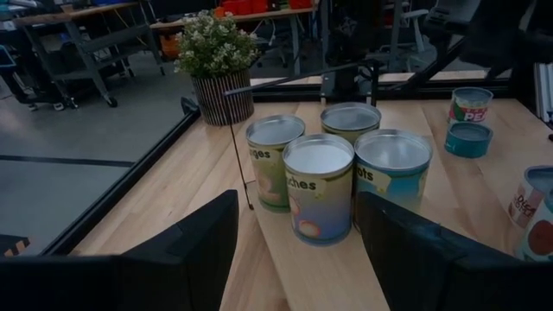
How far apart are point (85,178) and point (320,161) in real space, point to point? roughly 94.6 in
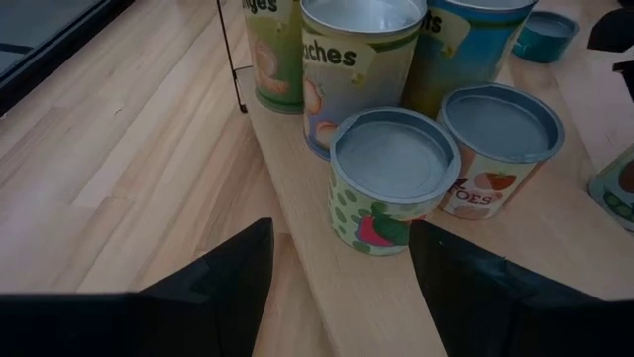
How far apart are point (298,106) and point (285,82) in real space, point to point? roughly 0.9 in
